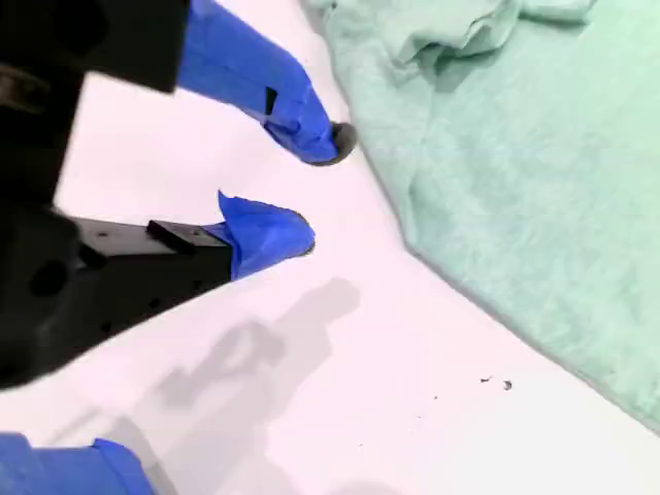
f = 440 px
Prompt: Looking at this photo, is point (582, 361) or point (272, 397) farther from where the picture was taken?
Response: point (272, 397)

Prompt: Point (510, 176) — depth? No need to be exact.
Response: ~18cm

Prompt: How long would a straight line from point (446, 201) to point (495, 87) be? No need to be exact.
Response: ~6cm

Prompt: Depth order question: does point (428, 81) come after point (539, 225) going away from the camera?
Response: yep

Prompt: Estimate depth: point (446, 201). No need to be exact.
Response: ~18cm

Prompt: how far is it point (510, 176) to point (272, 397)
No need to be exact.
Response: ~13cm

